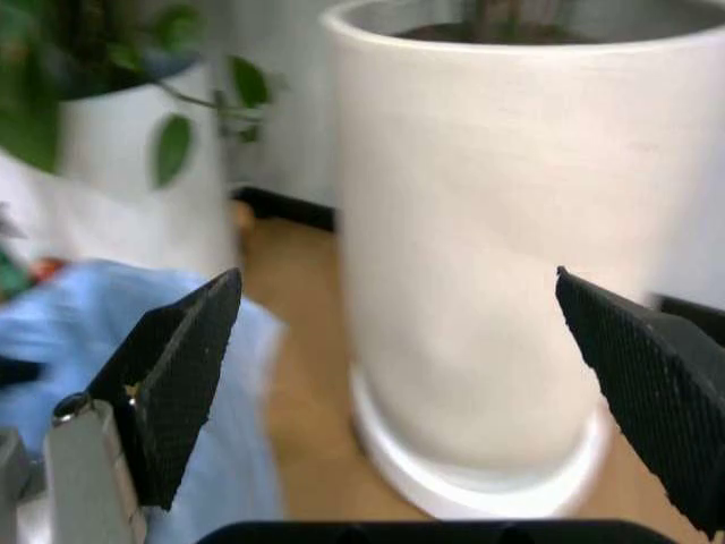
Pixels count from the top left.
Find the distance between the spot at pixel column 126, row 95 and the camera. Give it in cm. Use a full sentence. The depth of the spot at pixel column 126, row 95 is 60.2 cm.
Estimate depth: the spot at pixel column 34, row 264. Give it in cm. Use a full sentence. From the viewpoint of this photo, the spot at pixel column 34, row 264 is 88.5 cm away.
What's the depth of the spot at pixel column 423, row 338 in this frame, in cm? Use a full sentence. The spot at pixel column 423, row 338 is at a depth of 36.5 cm.
